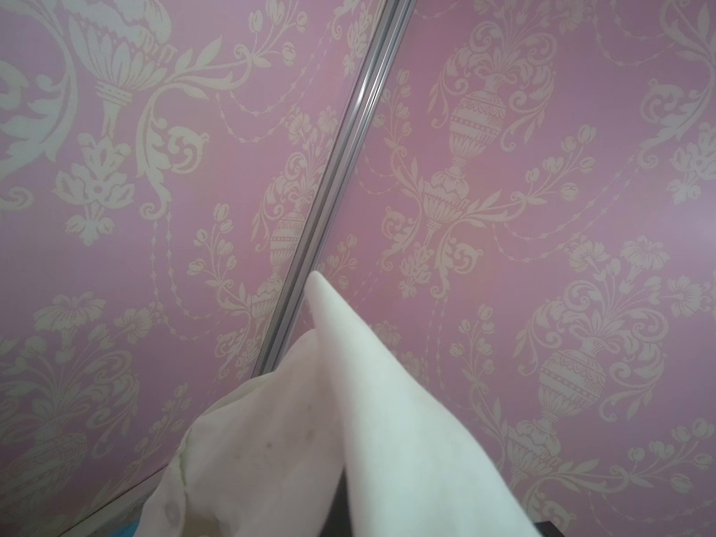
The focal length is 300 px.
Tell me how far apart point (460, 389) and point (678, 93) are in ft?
1.596

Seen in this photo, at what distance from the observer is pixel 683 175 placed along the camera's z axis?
1.156 feet

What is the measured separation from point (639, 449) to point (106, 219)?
0.696 metres

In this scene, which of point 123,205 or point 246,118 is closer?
point 123,205

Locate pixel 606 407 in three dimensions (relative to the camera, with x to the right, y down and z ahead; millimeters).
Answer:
(357, 186, 406)

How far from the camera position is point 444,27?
468mm

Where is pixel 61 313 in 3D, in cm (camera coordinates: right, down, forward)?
(-28.1, 4.0, 31.3)

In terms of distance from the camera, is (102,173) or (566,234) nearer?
(102,173)

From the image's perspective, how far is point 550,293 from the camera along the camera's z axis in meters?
0.429

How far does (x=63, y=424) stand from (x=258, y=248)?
287mm

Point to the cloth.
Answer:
[374,419]

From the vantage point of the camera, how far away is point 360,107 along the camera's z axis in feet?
1.665

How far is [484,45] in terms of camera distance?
0.445m

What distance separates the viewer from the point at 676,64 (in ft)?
1.142

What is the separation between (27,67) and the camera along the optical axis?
0.746 feet

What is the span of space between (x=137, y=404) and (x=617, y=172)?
71.9 centimetres

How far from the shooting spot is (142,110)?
29.0 cm
